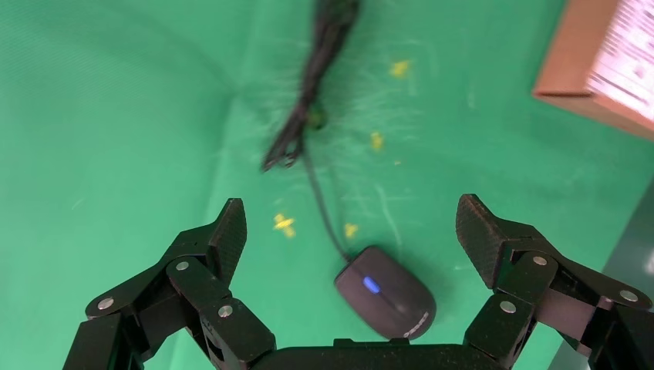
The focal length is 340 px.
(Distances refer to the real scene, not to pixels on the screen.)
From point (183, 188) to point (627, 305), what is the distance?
0.792 feet

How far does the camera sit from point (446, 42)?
10.45 inches

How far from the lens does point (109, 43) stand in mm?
206

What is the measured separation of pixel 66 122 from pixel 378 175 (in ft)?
0.726

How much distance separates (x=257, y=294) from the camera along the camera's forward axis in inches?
11.07

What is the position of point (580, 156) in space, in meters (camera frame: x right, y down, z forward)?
(0.253, -0.032, 0.335)

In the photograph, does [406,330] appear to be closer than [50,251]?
No

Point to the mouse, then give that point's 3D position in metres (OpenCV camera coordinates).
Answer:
(386, 293), at (0.050, 0.091, 0.292)

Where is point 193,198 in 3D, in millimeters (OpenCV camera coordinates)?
(-99, 7, 245)

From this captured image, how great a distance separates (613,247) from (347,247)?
325mm

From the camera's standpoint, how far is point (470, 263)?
0.334 metres

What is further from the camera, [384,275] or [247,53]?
[384,275]

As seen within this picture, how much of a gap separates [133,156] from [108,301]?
0.166 m

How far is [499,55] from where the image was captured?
0.924 feet

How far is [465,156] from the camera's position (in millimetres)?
299

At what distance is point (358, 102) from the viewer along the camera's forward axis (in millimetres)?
259

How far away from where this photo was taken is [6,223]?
0.219m

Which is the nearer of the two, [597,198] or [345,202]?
[345,202]
